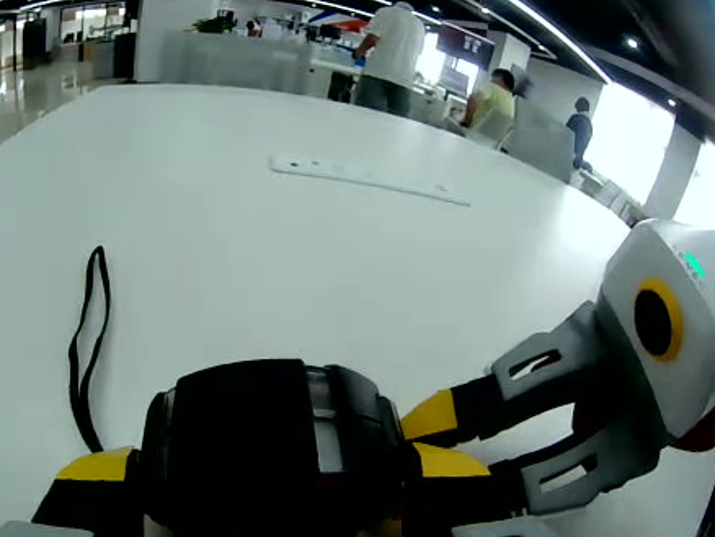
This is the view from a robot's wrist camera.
> Measure the straight-line distance from the surface at (239, 49) to the surface at (129, 221). Report lengths in cm. Leave out the unit.
92.3
> Pick the nearer of the surface at (239, 49) and the surface at (129, 221).
surface at (129, 221)
> is the surface at (435, 46) closer than 1100 cm to the camera
Yes
> What's the depth of the surface at (500, 49) in this frame, in cm? Leave out the unit.
495.4
